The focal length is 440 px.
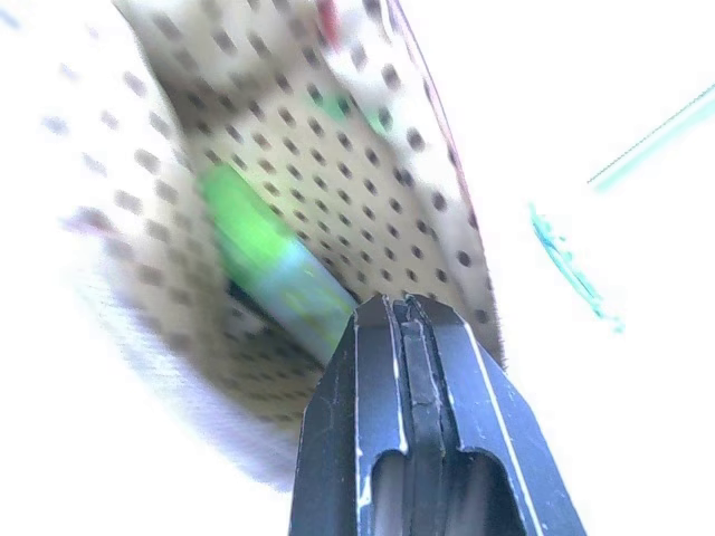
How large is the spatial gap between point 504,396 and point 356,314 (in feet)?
0.098

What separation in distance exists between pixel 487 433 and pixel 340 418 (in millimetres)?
20

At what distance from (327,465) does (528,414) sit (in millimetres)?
30

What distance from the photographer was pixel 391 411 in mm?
61

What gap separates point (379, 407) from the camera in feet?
0.202

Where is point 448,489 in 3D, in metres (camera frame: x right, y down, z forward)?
(0.013, 0.031, 0.060)

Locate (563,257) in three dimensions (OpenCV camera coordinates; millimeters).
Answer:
(225, -11, 462)

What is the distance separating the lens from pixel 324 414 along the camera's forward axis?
0.211ft

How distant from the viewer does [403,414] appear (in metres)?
0.061

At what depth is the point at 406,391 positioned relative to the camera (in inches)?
2.56

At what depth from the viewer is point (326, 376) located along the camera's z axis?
71mm

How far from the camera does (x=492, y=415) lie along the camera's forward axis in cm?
6.1

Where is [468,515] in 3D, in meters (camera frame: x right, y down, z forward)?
(0.016, 0.035, 0.061)

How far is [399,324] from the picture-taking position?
82 mm

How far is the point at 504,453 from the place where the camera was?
5.7 centimetres
